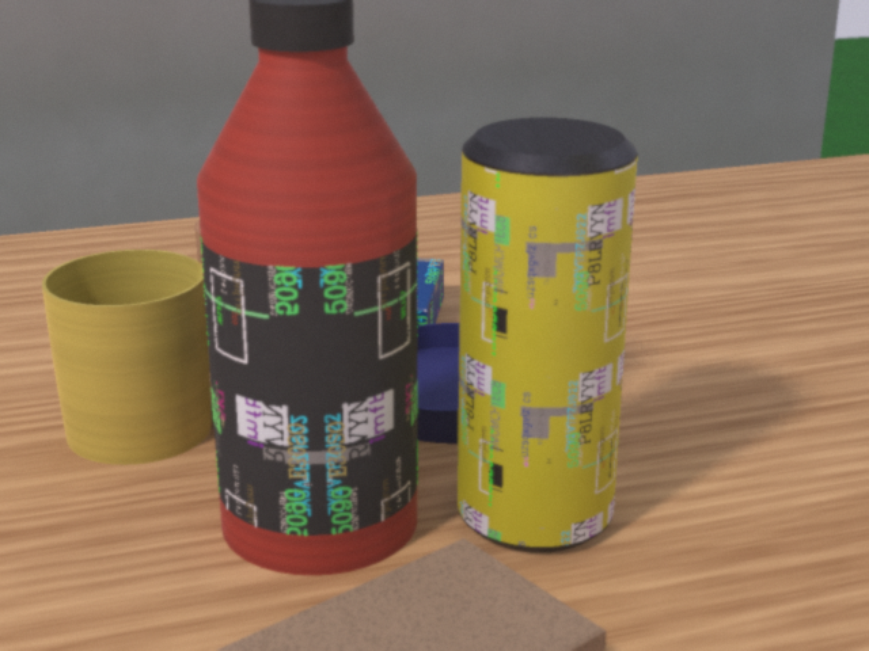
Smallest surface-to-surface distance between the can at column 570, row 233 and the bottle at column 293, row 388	14 mm
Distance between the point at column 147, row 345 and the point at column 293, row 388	95 mm
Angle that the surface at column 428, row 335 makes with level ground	89°
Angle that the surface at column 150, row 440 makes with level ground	87°
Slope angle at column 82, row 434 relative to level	87°
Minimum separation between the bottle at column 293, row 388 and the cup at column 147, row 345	37 mm
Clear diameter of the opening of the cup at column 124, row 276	56 mm
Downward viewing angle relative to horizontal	23°
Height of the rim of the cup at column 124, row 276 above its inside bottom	55 mm
